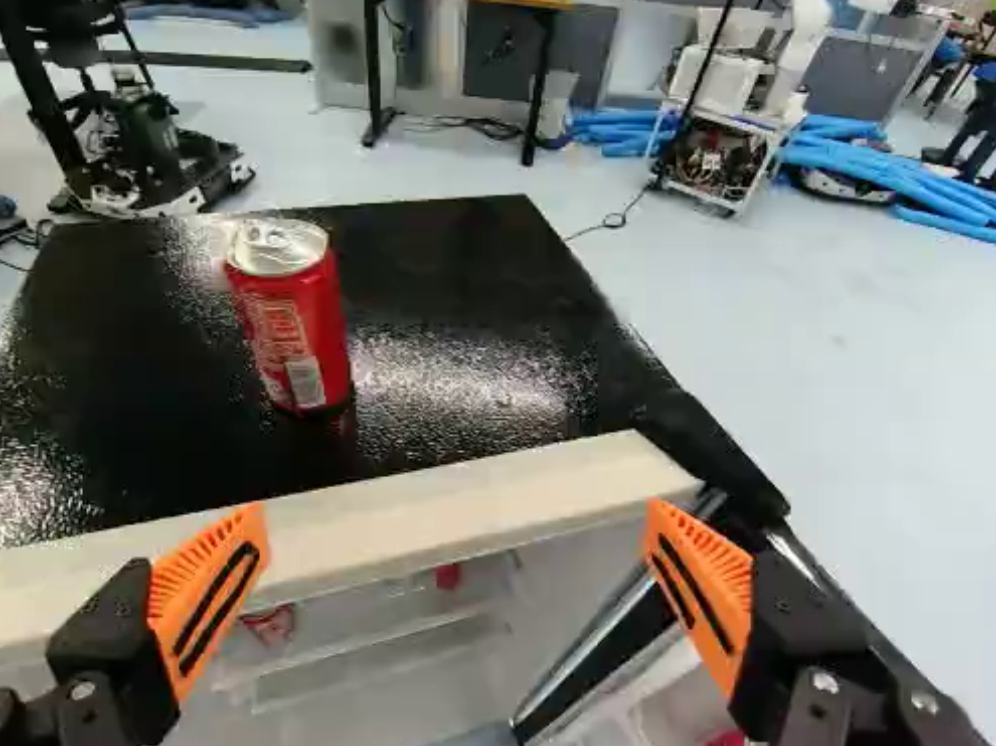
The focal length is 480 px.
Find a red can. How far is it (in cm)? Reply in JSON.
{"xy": [282, 272], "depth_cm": 24.5}
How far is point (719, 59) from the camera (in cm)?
210.3
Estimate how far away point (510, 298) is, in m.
0.41
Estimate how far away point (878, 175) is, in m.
2.51
